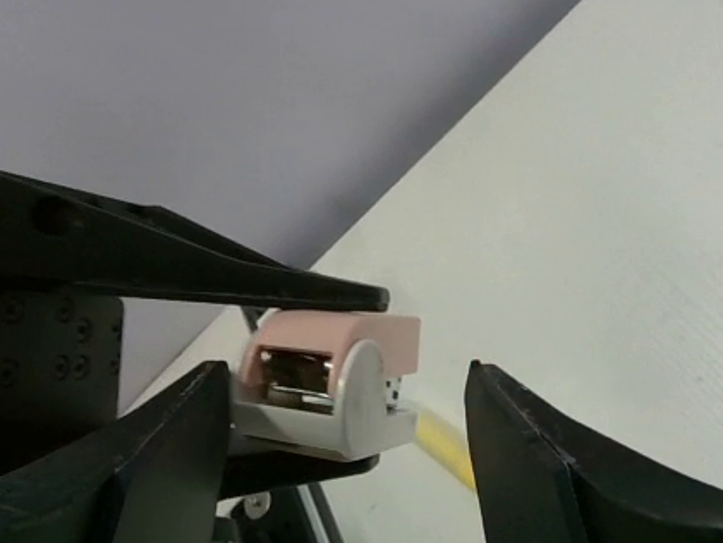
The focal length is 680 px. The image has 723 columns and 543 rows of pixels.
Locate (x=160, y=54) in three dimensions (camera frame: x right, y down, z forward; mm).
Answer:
(-143, -154, 478)

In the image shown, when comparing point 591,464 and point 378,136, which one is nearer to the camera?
point 591,464

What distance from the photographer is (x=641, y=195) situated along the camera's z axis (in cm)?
45.8

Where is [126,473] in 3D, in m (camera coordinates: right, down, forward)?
(-0.030, 0.025, 0.084)

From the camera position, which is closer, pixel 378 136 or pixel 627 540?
pixel 627 540

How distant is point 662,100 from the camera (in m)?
0.474

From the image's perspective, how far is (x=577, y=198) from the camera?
48.7 cm

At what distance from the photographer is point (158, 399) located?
0.117 m

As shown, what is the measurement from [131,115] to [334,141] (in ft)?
0.562

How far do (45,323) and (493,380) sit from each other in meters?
0.109

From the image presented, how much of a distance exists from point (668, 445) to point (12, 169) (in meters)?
0.477

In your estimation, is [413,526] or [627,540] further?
[413,526]

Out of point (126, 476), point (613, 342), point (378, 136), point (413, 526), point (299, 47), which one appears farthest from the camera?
point (378, 136)

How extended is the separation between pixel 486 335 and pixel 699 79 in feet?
0.742

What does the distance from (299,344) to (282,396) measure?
0.013 m

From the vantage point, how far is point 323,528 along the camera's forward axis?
516 millimetres

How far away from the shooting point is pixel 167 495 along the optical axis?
0.098m

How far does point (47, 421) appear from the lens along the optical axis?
166 millimetres

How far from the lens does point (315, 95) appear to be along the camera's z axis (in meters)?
0.550

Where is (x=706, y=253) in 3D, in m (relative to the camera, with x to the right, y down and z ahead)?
(0.211, -0.011, 0.417)

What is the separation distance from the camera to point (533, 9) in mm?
575

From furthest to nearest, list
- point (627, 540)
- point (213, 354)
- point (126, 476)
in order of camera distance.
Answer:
point (213, 354) > point (126, 476) > point (627, 540)

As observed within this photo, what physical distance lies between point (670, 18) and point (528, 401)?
47.2 cm
